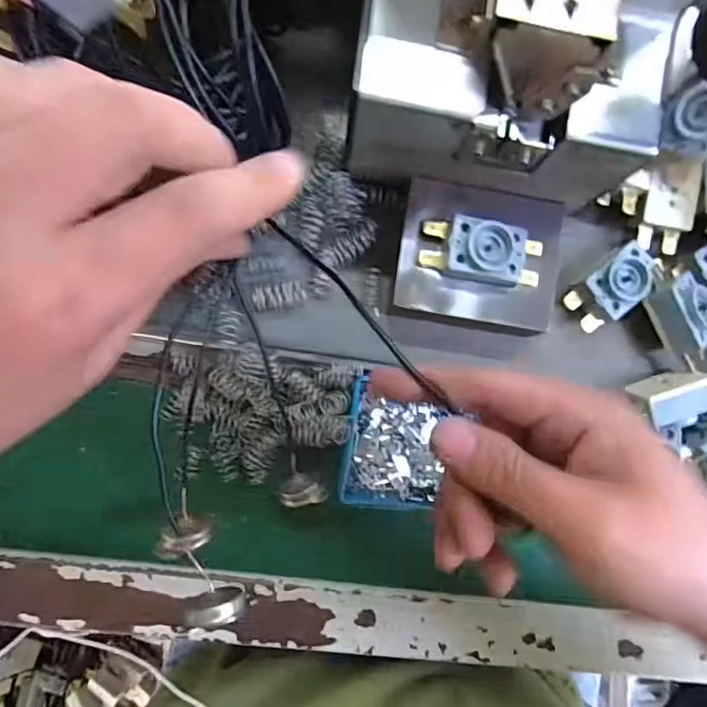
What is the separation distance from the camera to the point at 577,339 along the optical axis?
0.286 m

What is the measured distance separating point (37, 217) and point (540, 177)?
22.6 centimetres

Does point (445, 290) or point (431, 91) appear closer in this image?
point (431, 91)

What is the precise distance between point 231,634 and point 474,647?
14.4 centimetres

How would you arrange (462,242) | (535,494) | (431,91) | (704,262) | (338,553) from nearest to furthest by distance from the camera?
1. (535,494)
2. (431,91)
3. (462,242)
4. (704,262)
5. (338,553)

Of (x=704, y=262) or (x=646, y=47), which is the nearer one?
(x=646, y=47)

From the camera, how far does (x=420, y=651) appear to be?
0.304 m

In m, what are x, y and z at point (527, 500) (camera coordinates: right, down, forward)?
(0.057, 0.048, 0.171)

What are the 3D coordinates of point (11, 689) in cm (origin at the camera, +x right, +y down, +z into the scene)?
(-39.6, 39.1, 61.1)

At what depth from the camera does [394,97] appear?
8.44 inches

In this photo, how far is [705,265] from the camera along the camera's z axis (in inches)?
11.20

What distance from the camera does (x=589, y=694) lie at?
16.29 inches

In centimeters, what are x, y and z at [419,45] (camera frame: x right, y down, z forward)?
(2.6, -11.9, 21.5)

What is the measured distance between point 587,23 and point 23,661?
2.623 feet

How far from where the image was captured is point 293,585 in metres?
0.302

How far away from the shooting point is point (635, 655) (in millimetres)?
314

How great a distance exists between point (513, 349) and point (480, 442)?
12.1 centimetres

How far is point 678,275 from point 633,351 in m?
0.046

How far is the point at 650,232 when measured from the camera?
0.285 m

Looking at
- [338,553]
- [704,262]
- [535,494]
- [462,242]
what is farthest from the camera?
[338,553]

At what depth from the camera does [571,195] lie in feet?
0.890

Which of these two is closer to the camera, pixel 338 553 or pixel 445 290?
pixel 445 290

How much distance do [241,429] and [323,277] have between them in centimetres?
9.5
